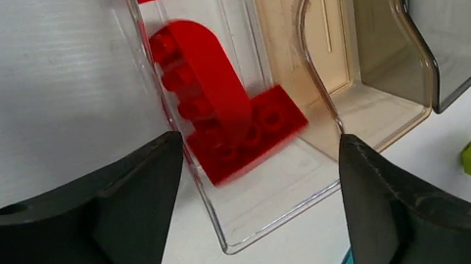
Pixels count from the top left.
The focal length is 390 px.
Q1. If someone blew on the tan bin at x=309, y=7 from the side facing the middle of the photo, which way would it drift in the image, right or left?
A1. Right

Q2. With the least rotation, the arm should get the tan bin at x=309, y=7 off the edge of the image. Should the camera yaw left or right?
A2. Left

